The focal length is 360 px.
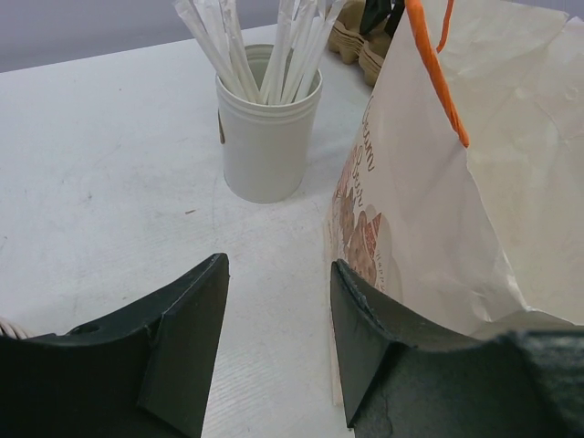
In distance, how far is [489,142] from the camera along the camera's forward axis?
11.82 inches

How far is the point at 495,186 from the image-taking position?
0.973 ft

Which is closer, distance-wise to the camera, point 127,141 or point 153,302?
point 153,302

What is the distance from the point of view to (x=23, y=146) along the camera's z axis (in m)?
0.47

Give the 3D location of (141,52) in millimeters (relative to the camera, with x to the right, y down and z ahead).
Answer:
(-248, -286, 596)

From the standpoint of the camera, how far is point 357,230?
27.0cm

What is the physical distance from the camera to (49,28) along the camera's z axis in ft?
1.82

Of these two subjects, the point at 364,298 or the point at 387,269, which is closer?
the point at 364,298

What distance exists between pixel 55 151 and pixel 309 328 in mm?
400

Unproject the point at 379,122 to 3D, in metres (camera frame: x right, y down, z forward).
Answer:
(0.060, -0.068, 0.242)

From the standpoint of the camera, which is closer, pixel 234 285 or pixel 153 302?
pixel 153 302

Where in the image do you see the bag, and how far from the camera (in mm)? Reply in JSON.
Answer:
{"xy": [456, 182], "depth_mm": 148}

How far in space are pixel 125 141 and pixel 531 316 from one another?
19.75 inches

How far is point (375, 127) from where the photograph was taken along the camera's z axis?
249mm

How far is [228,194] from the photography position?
1.504 ft

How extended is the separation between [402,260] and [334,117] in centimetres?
41.2

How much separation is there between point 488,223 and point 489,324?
36 mm

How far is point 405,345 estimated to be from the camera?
2.44 inches
